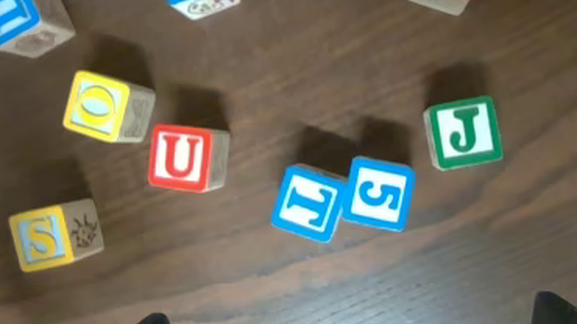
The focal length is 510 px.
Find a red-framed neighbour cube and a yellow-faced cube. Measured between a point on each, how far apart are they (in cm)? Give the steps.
Red-framed neighbour cube: pixel (189, 156), depth ≈ 24.8 cm
Yellow-faced cube: pixel (56, 232), depth ≈ 25.6 cm
Difference across the image ≈ 8.0 cm
Depth difference = 25.6 - 24.8 = 0.8 cm
Total distance = √(difference across the image² + depth difference²) = √(8.0² + 0.8²) = 8.0 cm
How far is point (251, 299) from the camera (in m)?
0.279
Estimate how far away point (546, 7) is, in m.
0.260
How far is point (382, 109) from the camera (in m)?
0.269
